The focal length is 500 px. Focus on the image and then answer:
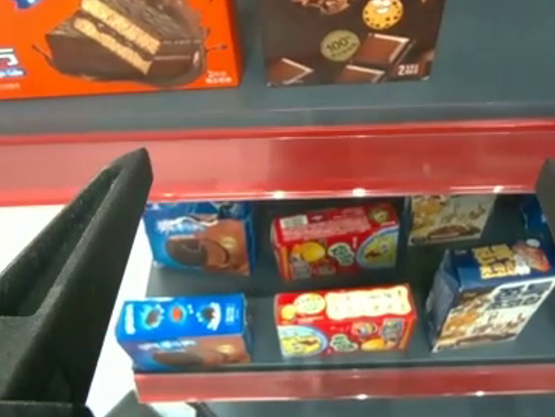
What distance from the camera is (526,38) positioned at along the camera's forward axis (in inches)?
9.10

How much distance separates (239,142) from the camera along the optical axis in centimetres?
21.2

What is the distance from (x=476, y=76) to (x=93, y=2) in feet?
0.524

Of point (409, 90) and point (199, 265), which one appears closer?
point (409, 90)

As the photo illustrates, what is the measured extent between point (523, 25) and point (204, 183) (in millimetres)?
173

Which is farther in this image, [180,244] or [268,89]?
[180,244]

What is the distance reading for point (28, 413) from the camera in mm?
68

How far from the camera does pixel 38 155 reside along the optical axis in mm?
222

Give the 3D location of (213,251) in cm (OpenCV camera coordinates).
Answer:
(-6.3, 4.3, 50.7)

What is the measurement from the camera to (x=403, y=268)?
50.3cm

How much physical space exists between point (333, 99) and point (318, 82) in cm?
1.2

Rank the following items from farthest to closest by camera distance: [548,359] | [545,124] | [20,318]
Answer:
[548,359] → [545,124] → [20,318]

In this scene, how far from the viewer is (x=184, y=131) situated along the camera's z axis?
8.43 inches

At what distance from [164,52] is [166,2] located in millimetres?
22

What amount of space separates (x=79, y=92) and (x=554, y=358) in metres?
0.444

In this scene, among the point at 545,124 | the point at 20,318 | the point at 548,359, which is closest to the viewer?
the point at 20,318

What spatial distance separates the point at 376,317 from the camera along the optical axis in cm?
42.9

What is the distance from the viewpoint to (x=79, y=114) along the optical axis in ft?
0.708

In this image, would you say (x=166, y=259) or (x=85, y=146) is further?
(x=166, y=259)

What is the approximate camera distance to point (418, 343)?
1.526 feet

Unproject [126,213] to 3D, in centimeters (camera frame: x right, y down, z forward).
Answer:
(-3.3, 0.1, 11.2)

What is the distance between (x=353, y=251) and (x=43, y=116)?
33.4cm

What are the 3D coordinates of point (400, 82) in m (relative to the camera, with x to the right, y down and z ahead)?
(0.054, -0.055, 0.215)
